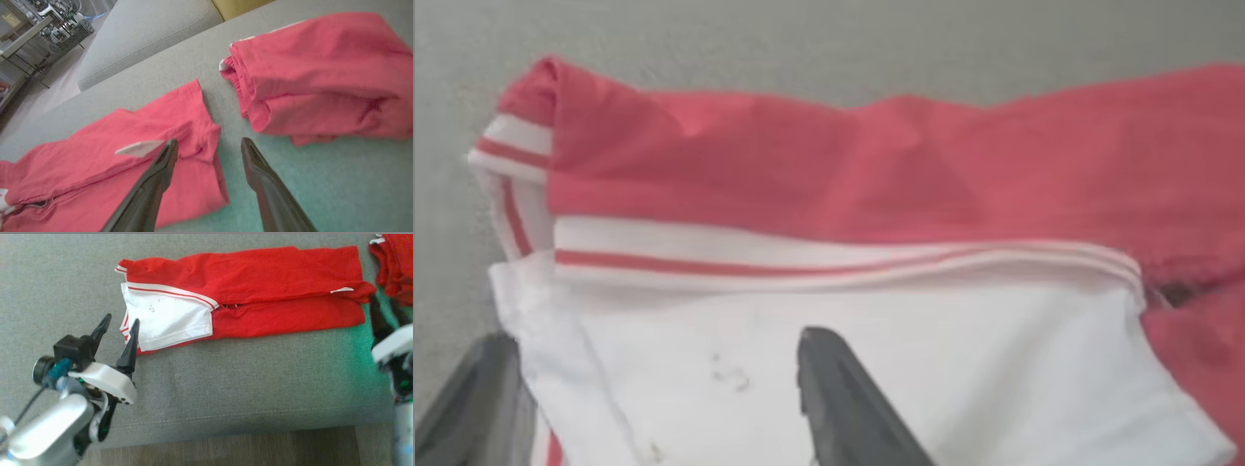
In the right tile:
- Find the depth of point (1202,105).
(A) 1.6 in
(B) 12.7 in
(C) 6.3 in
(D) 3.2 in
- B
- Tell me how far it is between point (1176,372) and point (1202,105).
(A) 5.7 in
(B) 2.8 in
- A
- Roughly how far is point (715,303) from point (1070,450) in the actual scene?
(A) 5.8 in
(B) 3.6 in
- B
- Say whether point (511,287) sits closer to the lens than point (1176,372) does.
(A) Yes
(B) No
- A
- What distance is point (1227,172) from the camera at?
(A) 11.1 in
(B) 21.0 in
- A
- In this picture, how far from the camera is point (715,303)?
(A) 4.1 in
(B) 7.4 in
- B
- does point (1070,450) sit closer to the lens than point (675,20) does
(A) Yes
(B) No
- A
